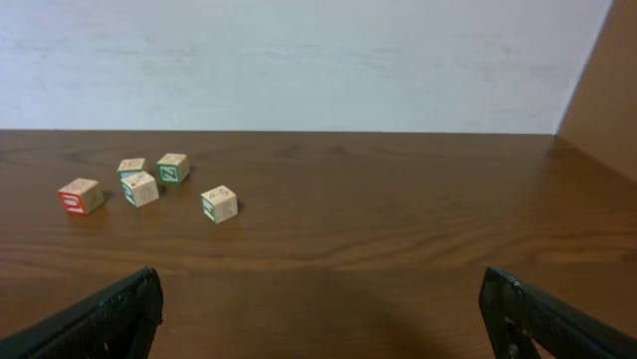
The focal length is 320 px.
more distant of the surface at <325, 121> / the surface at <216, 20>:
surface at <325, 121>
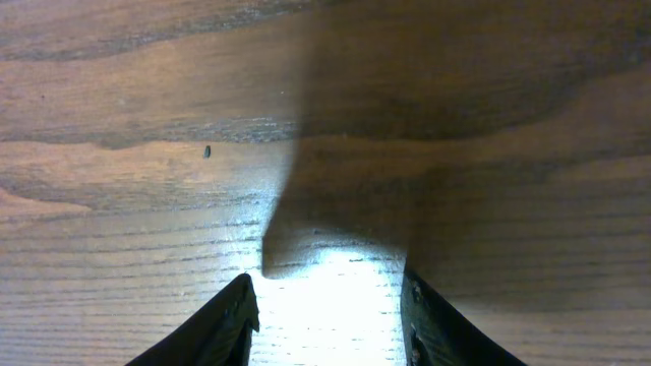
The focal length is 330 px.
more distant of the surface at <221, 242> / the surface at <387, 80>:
surface at <221, 242>
